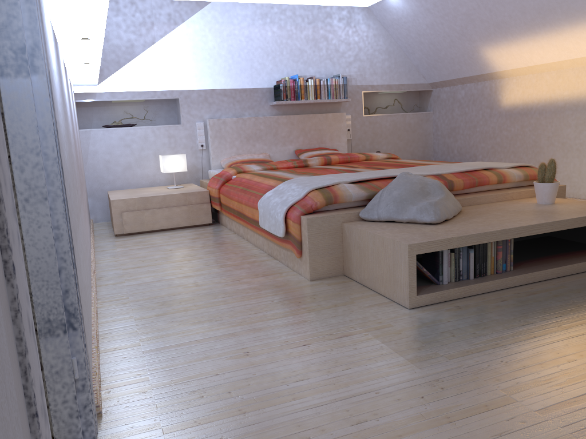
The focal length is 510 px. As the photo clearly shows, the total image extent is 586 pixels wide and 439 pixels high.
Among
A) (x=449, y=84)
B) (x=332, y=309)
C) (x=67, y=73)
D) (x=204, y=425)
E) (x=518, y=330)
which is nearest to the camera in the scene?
(x=204, y=425)

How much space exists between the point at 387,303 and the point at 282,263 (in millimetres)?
974

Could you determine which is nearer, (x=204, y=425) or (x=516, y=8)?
(x=204, y=425)

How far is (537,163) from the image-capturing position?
511 centimetres

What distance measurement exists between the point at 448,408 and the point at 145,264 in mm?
2411

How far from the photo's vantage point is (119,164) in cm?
523

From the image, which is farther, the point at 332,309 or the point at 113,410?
the point at 332,309

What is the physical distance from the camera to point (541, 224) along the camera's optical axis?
2537mm

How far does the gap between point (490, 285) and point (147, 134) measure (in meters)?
3.94

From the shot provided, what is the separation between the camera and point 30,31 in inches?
49.0

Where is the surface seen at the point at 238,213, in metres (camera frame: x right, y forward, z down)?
(-0.42, 3.95, -0.05)

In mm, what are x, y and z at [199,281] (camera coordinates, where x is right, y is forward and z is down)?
(-543, 2943, 360)

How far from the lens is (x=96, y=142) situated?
5.12 meters

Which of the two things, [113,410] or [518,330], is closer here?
[113,410]

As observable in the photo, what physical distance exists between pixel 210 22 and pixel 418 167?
2.95 m

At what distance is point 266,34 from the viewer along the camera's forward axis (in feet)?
18.4

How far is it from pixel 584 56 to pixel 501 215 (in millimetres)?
2538

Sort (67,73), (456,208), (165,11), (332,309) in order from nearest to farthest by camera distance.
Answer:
(332,309) → (456,208) → (67,73) → (165,11)

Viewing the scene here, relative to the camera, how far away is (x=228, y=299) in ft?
8.50

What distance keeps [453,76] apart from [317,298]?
4387mm

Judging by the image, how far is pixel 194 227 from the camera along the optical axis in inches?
184

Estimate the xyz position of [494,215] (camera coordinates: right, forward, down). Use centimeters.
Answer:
(112, 282, -2)

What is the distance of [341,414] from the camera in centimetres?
150
